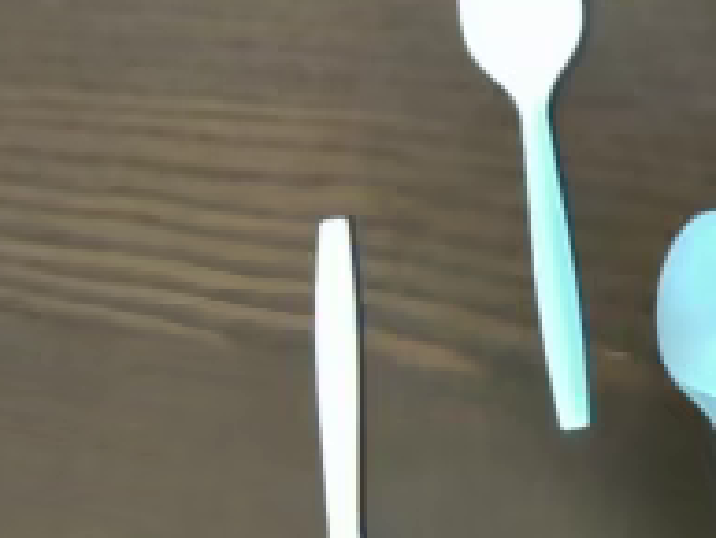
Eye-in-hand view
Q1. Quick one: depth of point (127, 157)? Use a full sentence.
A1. Seen from the camera, point (127, 157) lies at a depth of 16.1 in.

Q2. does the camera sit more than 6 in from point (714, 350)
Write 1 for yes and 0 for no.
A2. 1

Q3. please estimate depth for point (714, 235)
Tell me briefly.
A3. The camera depth at point (714, 235) is 13.2 in.

